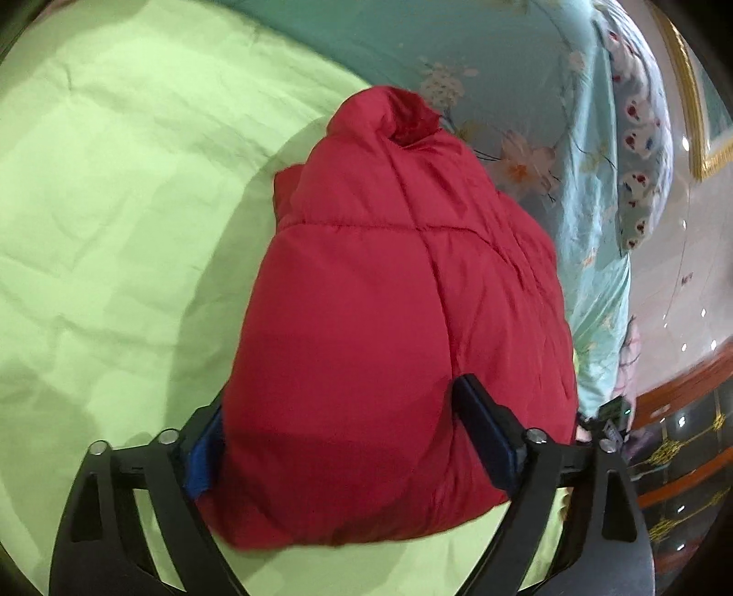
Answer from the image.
In the actual world, pixel [250, 479] is how far from pixel [116, 334]?
81mm.

the depth at pixel [217, 516]?
68mm.

i need the depth for pixel [201, 280]
123mm.

Work out how far pixel [123, 272] is from pixel [201, 280].
40mm.

how much deeper in the frame is pixel [123, 272] than pixel [250, 479]
26mm.

Give the depth of pixel [379, 456] relative to the camera.
83mm.

Find out if pixel [116, 334] is farther than 38mm from the camera
Yep.

